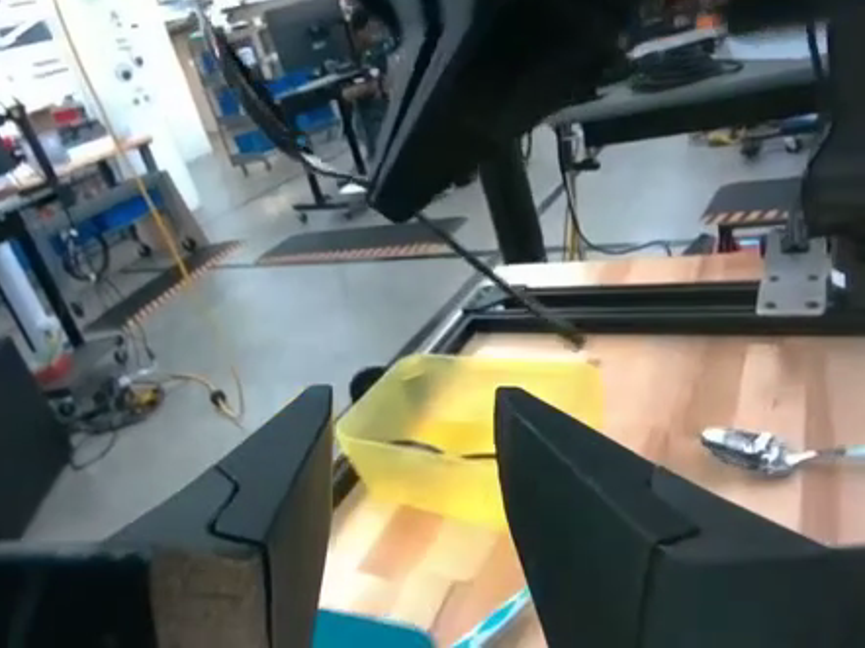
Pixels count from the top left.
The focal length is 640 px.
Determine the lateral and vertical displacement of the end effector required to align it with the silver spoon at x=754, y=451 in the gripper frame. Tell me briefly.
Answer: Shift 253 millimetres to the right and 182 millimetres down.
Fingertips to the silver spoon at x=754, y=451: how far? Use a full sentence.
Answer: The distance separating the silver spoon at x=754, y=451 from the fingertips is 409 millimetres.
